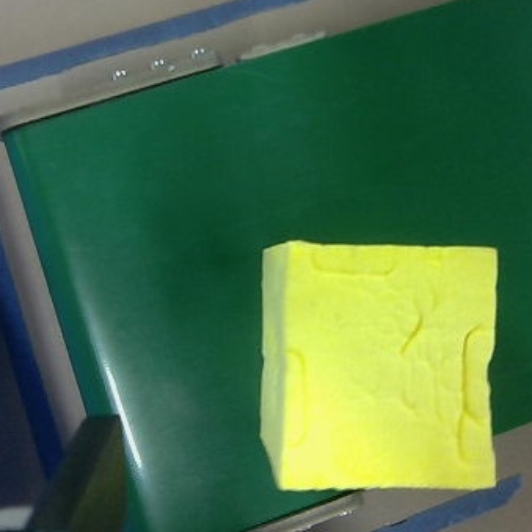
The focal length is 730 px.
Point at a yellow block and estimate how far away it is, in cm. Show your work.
Position in the image: (377, 364)
Opposite edges: (377, 486), (380, 245)
Apparent size = √((380 − 377)² + (486 − 245)²) = 241 px
Physical size ≈ 5.6 cm
Depth = focal length × physical size ÷ apparent size = 730 × 5.6 ÷ 241 = 17.0 cm
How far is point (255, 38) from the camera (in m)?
0.320
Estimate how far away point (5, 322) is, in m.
0.301
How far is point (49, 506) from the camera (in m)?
0.111
